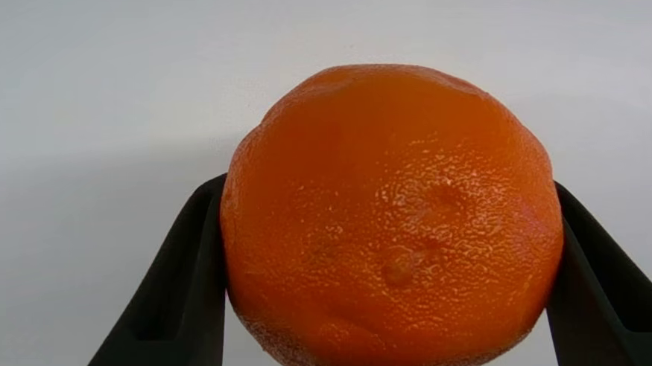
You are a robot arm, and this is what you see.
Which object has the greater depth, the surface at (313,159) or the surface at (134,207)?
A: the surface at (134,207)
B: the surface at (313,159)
A

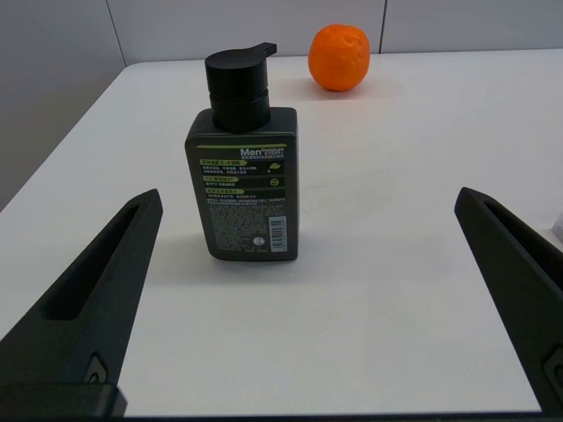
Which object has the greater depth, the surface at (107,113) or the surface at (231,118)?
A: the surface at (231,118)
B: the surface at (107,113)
B

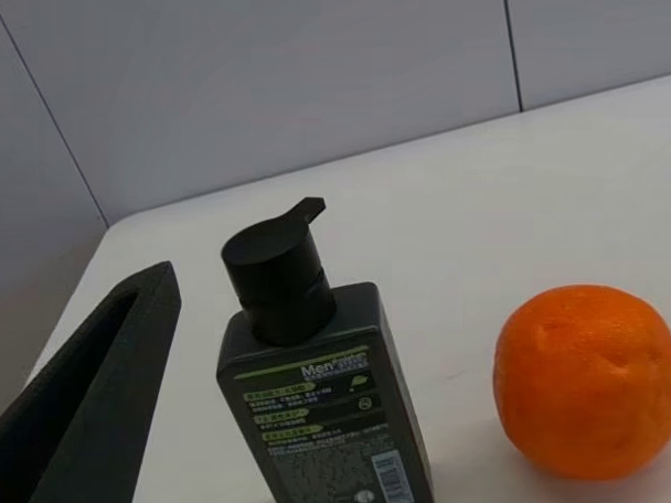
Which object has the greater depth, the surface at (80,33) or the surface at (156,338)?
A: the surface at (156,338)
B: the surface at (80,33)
B

